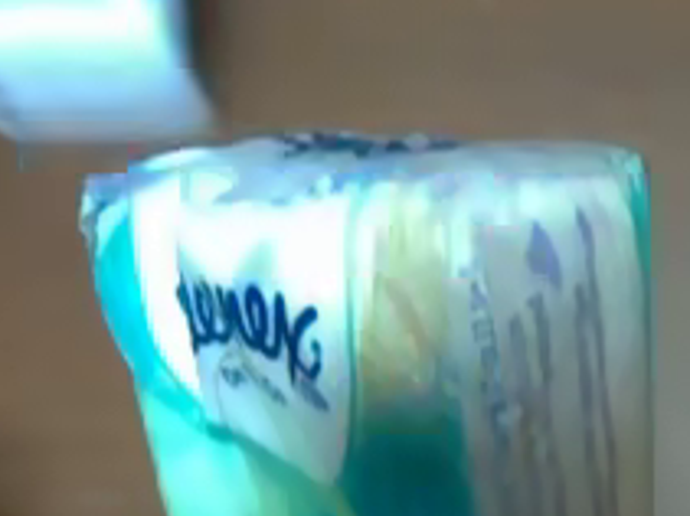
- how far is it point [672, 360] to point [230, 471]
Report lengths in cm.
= 28.0
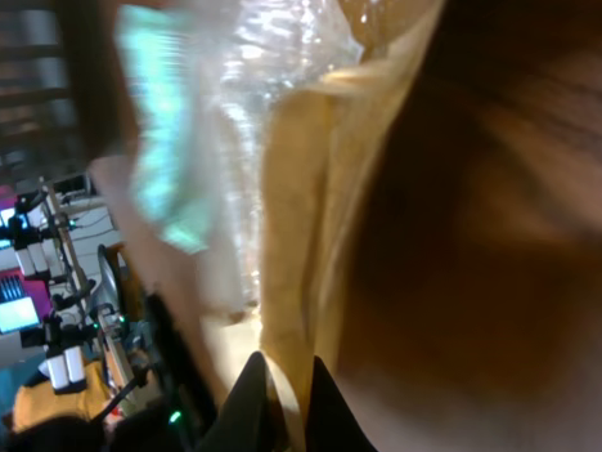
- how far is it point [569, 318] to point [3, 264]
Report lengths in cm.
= 321.3
